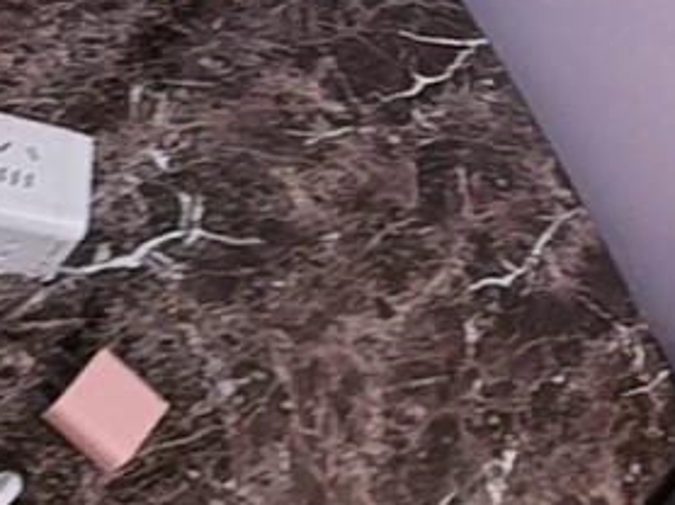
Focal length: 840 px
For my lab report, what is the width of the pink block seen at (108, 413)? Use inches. I'd estimate 1.7 inches.
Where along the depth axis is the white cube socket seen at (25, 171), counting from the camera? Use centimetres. Somewhere near 35.6 centimetres.
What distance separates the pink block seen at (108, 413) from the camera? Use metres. About 0.374 metres from the camera.
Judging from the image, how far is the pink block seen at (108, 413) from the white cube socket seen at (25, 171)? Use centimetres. They're about 11.6 centimetres apart.
